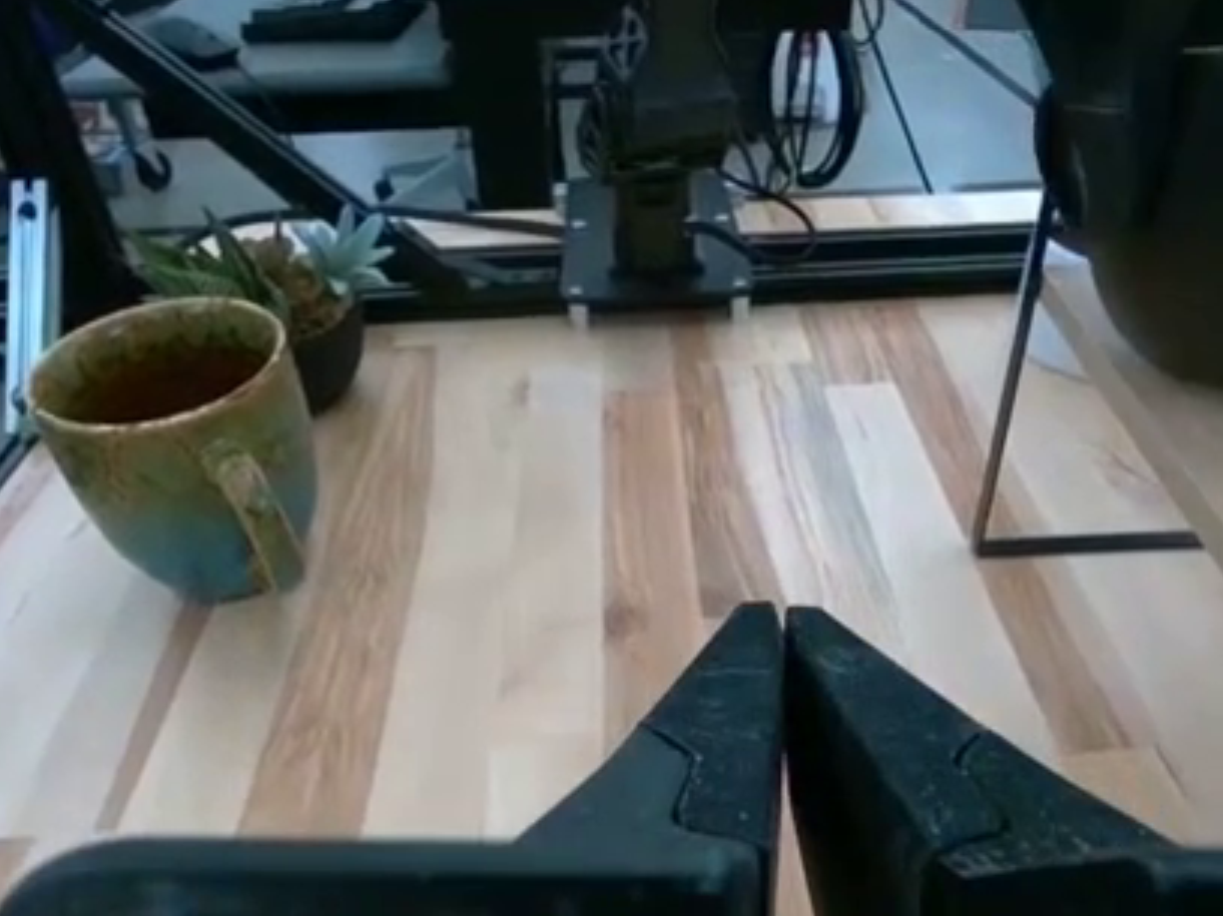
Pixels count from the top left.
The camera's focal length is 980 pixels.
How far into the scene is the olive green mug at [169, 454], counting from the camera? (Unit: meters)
0.388 meters
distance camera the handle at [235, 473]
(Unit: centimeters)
38.6 centimeters
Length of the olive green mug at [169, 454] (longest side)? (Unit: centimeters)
14.3 centimeters
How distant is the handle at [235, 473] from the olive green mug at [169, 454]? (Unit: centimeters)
2.9 centimeters
